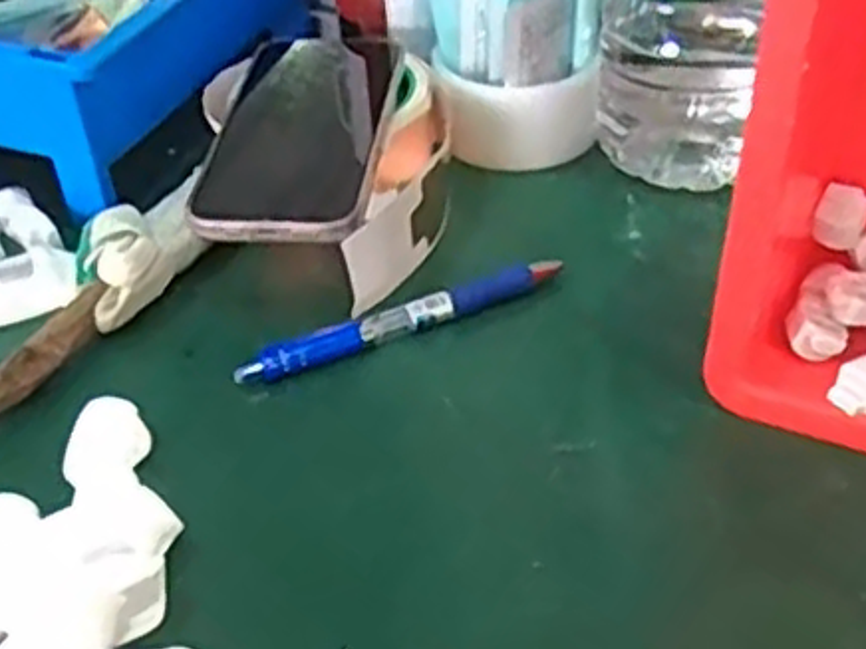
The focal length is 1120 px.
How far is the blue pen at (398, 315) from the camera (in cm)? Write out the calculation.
Edge pixels: (233, 377), (563, 266)
True span across the view ≈ 14.4 cm
Apparent span = sqrt((563 - 233)^2 + (377 - 266)^2) = 348 px
Depth = focal length * true span / apparent span = 1120 * 14.4 / 348 = 46.3 cm
